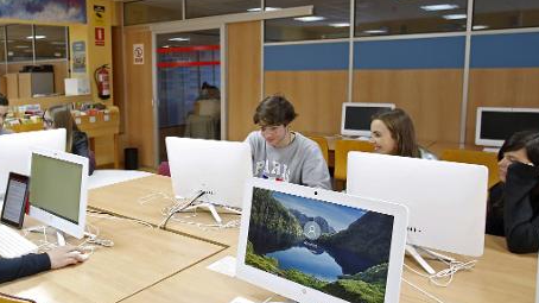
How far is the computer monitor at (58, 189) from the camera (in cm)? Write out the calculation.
Opposite edges: (63, 151), (63, 233)
Actual span: about 35.0 cm
Apparent span = 233 - 151 = 82 px
Focal length: about 510 px
Distance = focal length * actual span / apparent span = 510 * 35.0 / 82 = 217.7 cm
